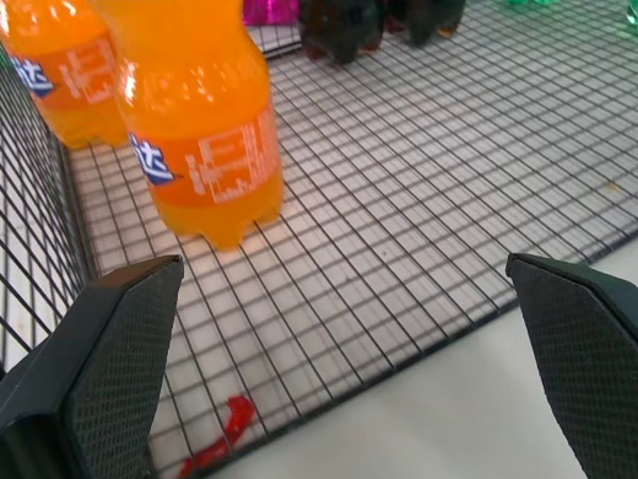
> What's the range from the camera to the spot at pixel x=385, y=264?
Approx. 8.5 inches.
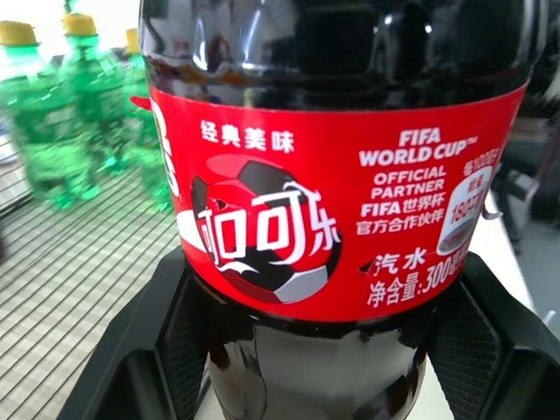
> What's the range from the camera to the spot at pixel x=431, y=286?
Approx. 2.4 inches.
